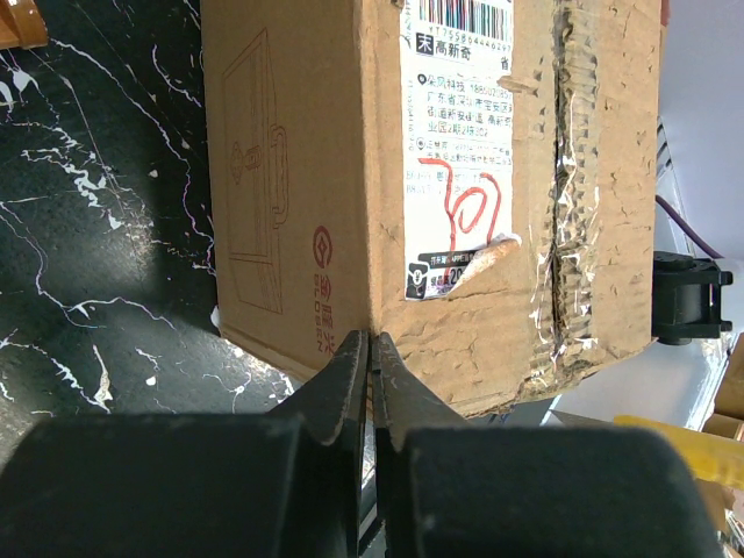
The correct sideways move for the gripper to avoid the white label is to the left.
The answer for where the white label is vertically in the image relative to the box seen at (365, 200) is up.
